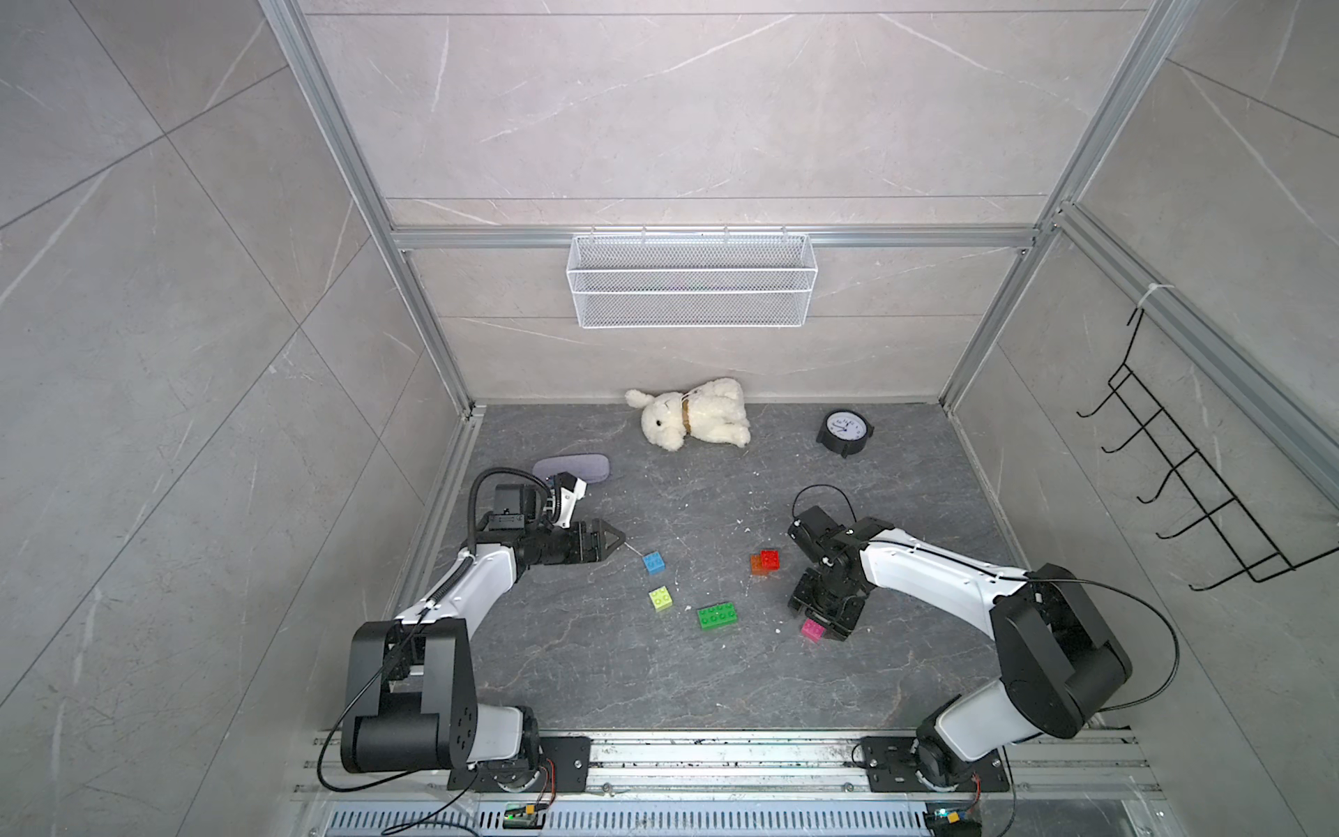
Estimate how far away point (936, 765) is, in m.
0.653
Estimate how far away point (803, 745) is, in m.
0.778
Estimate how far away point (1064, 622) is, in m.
0.494
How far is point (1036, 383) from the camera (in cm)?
99.5
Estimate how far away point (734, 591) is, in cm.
92.8
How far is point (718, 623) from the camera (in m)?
0.881
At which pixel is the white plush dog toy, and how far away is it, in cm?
(713, 408), 107.7 cm
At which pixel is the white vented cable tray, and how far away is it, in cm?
(351, 818), 71.7 cm
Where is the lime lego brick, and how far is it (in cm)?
(661, 598), 90.1 cm
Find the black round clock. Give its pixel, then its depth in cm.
(844, 432), 113.2 cm
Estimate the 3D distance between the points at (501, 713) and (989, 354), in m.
1.162
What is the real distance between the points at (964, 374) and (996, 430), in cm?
15.3
